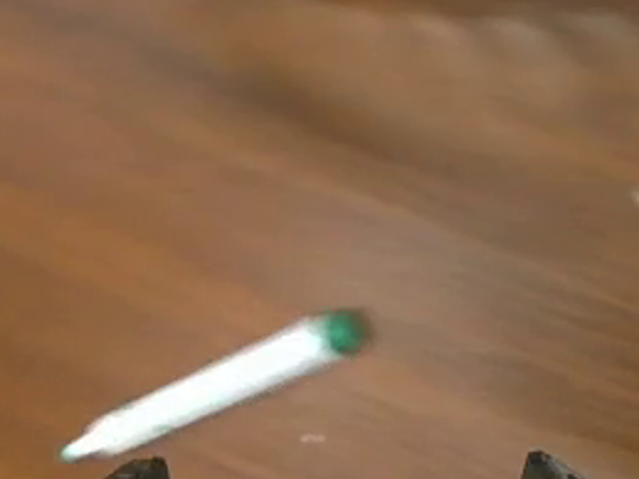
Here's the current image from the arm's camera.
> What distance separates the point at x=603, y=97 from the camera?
23.6 centimeters
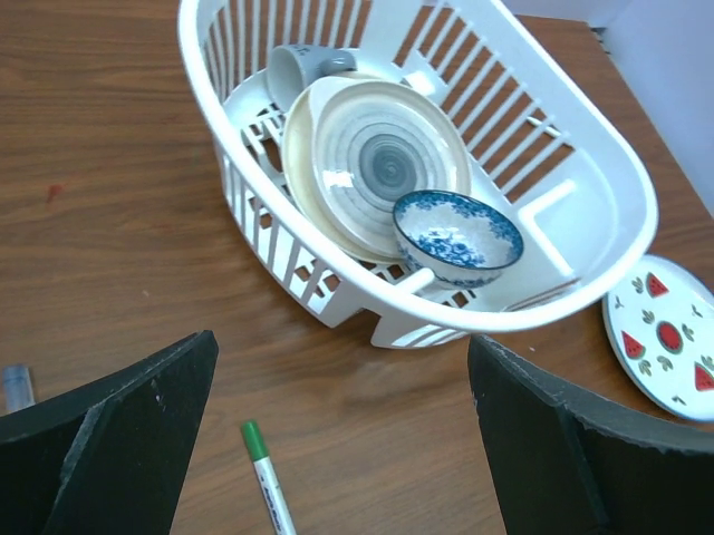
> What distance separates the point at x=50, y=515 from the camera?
6.9 centimeters
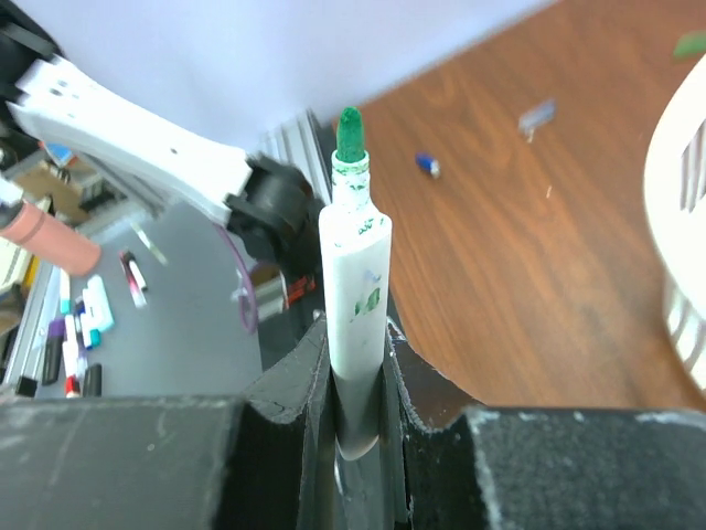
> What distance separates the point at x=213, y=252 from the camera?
61.7 centimeters
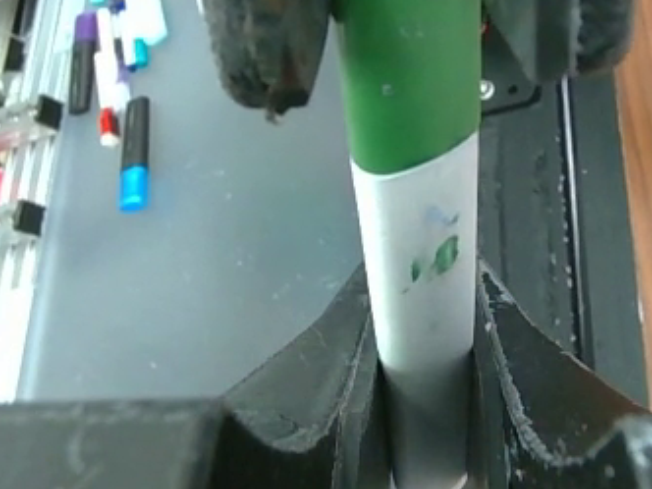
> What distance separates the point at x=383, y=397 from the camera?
10.5 centimeters
